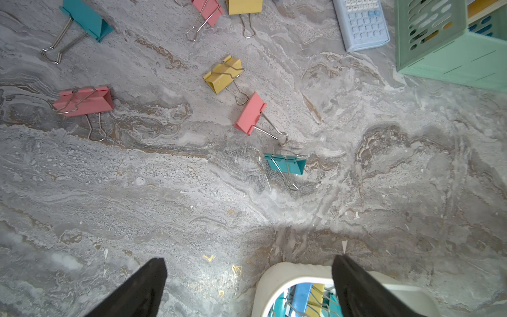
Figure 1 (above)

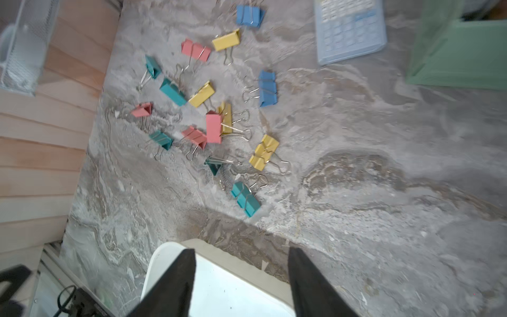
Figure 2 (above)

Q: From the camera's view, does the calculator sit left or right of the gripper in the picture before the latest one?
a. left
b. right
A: b.
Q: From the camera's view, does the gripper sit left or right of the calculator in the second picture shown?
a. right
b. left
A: b.
